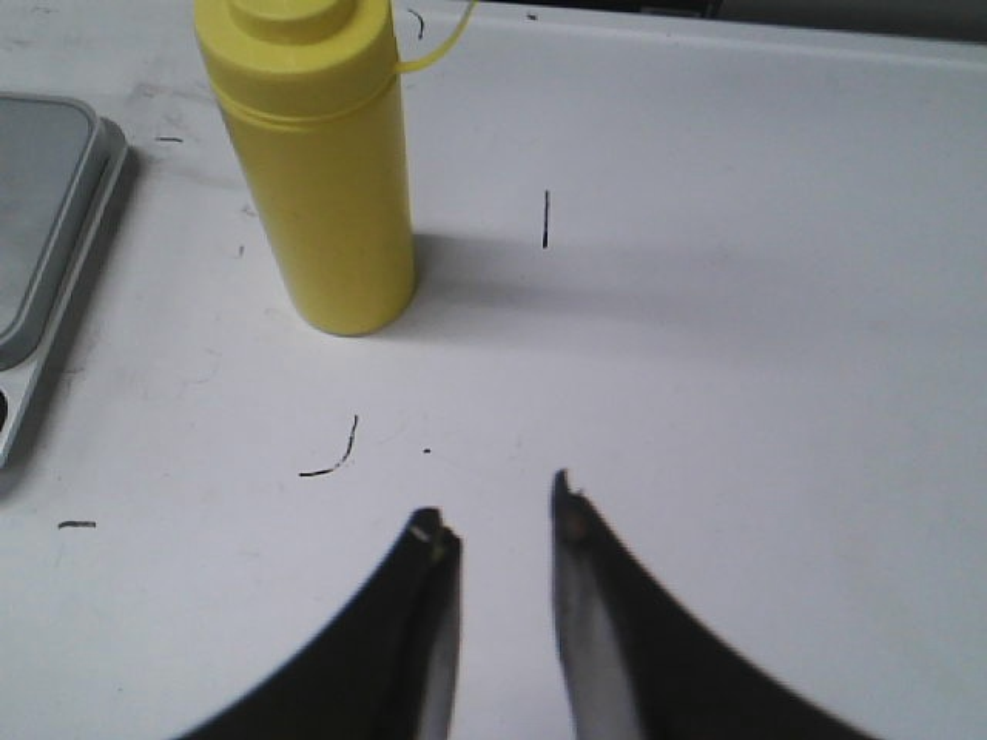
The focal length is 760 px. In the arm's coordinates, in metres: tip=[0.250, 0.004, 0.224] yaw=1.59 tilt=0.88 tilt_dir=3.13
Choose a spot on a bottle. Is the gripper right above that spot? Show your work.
Bottle: pixel (303, 70)
Going straight down, the gripper lands at: (492, 703)
Gap right in the picture ≈ -0.054 m
Gap up in the picture ≈ 0.154 m
Picture right, in the arm's axes = (cos(yaw), sin(yaw)) = (cos(1.59), sin(1.59)) = (-0.019, 1.000)
Picture up, in the arm's axes = (-sin(yaw), cos(yaw)) = (-1.000, -0.019)
Move = gap right × picture right + gap up × picture up = -0.054 × (-0.019, 1.000) + 0.154 × (-1.000, -0.019) = (-0.153, -0.057) m
New position = tip + move = (0.250, 0.004) + (-0.153, -0.057) = (0.097, -0.053) m
Distance to move = √((-0.153)² + (-0.057)²) = 0.163 m
Lined up (within 0.02 m)? 0.163 ≥ 0.02, so no
